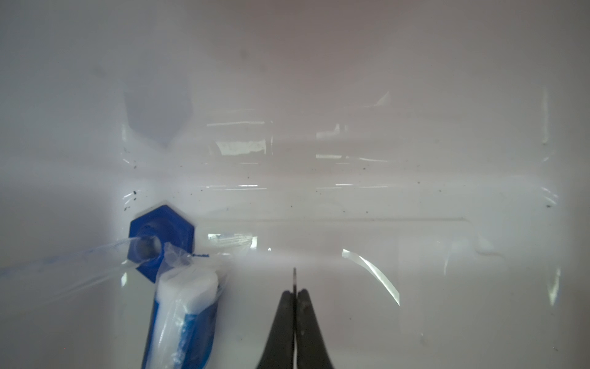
- point x=334, y=48 depth from viewpoint (millimetres): 124
- Euclidean point x=338, y=201–the tweezers at x=294, y=276 (millimetres): 51
- measured distance the white blue-labelled bottle at x=185, y=307 to the blue-based cylinder at x=161, y=237 (millimetres): 43
- nearer the camera, the white blue-labelled bottle at x=185, y=307 or the tweezers at x=294, y=276: white blue-labelled bottle
- point x=183, y=97 / point x=441, y=355 distance (millimetres): 220
- the blue-based cylinder at x=161, y=237 depth from viewpoint (millimetres): 123
- point x=338, y=231 camera distance (millimetres): 127
